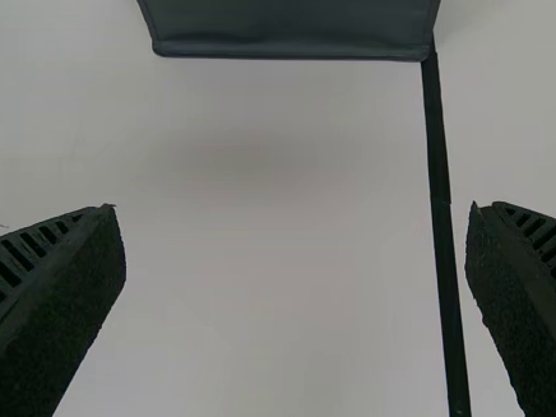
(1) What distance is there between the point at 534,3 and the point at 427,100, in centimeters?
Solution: ~19.2 centimeters
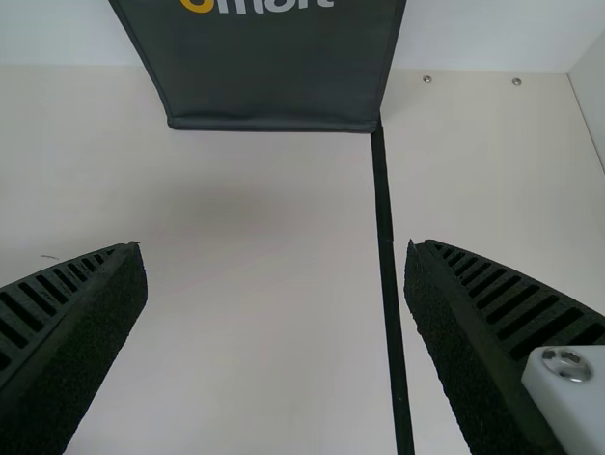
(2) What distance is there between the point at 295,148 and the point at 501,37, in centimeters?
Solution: ~33.7 centimeters
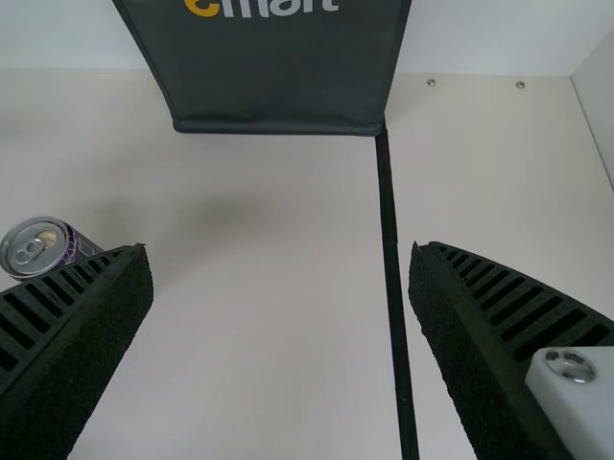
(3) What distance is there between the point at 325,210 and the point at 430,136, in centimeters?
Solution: ~19.5 centimeters
